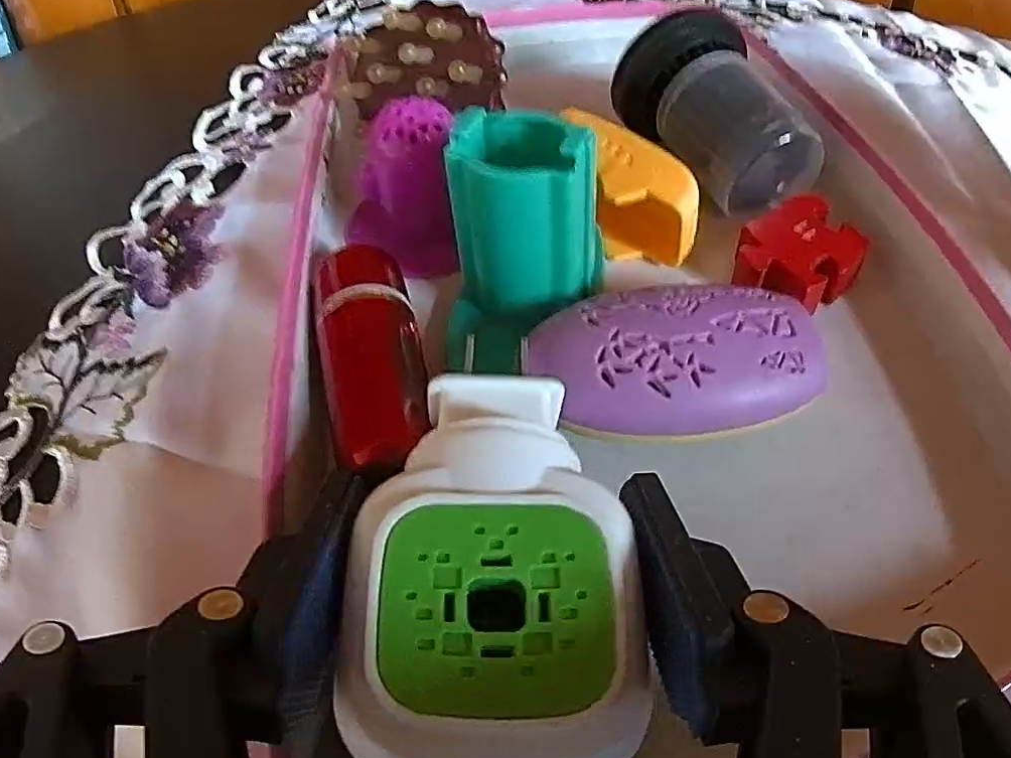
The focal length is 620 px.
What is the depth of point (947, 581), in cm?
11.2
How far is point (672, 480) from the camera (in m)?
0.141
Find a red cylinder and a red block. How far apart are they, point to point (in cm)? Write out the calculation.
Red cylinder: pixel (369, 339), depth ~ 14.8 cm
Red block: pixel (793, 253), depth ~ 16.7 cm
Difference in the image plane ~ 12.2 cm
Depth difference = 16.7 - 14.8 = 1.9 cm
Total distance = sqrt(difference in the image plane**2 + depth difference**2) = sqrt(12.2**2 + 1.9**2) = 12.3 cm
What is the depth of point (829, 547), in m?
0.124
